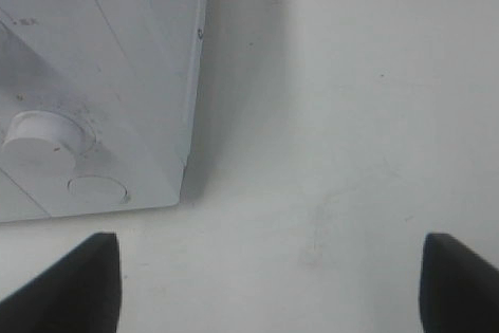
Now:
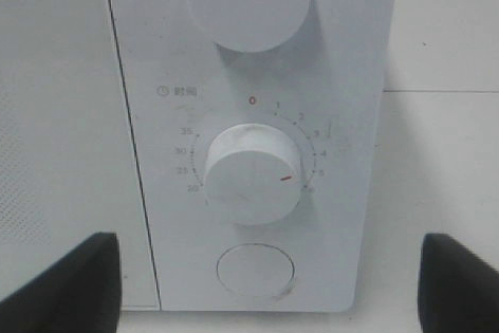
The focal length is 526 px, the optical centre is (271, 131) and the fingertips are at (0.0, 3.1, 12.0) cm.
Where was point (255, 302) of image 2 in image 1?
[111, 206]
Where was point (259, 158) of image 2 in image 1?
[30, 141]
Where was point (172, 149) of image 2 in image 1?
out of view
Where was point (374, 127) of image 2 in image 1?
[118, 102]
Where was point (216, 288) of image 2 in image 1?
[78, 201]
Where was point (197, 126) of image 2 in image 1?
out of view
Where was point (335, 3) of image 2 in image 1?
[31, 35]
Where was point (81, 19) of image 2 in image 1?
out of view
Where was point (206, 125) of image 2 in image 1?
out of view
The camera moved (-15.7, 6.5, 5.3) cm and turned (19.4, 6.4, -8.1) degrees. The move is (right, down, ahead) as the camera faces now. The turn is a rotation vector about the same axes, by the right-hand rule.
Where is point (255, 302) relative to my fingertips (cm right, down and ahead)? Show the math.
Same point in image 1: (111, 206)
Lens distortion: small
Without the rotation = (111, 206) rotated by (-19.4, -6.4, 8.1) degrees = (-3, 380)
Shift in x = -3 - 255 = -258 px
Pixels from centre = -3 - 271 = -274 px
Depth = (focal length * move right - pixels from centre * move ahead) / shift = (526 * (-15.7) - (-274) * 5.3) / (-258) = (-8258.2 - (-1452.2)) / (-258) = -6806 / (-258) = 26.4 cm
Right of the camera = (x - centre x) * depth / focal length = (255 - 271) * 26.4 / 526 = -0.8 cm
Down from the camera = (y - centre y) * depth / focal length = (302 - 131) * 26.4 / 526 = 8.6 cm
From the fingertips = (right, down, depth) - fingertips = (-0.8, 8.6, 26.4) - (0.0, 3.1, 12.0) = (-0.8, 5.5, 14.4) cm
Between the fingers? no
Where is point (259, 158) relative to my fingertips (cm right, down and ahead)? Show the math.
Same point in image 1: (30, 141)
Lens distortion: small
Without the rotation = (30, 141) rotated by (-19.4, -6.4, 8.1) degrees = (-75, 289)
Shift in x = -75 - 259 = -334 px
Pixels from centre = -75 - 271 = -346 px
Depth = (focal length * move right - pixels from centre * move ahead) / shift = (526 * (-15.7) - (-346) * 5.3) / (-334) = (-8258.2 - (-1833.8)) / (-334) = -6424.4 / (-334) = 19.2 cm
Right of the camera = (x - centre x) * depth / focal length = (259 - 271) * 19.2 / 526 = -0.4 cm
Down from the camera = (y - centre y) * depth / focal length = (158 - 131) * 19.2 / 526 = 1.0 cm
From the fingertips = (right, down, depth) - fingertips = (-0.4, 1.0, 19.2) - (0.0, 3.1, 12.0) = (-0.4, -2.1, 7.2) cm
Between the fingers? no
